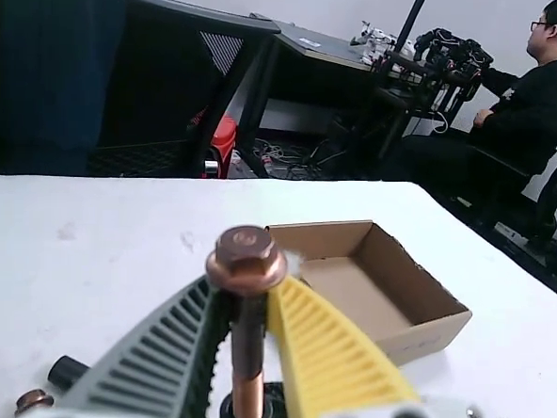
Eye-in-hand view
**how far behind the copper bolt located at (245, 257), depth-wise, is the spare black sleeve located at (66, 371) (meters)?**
0.143 m.

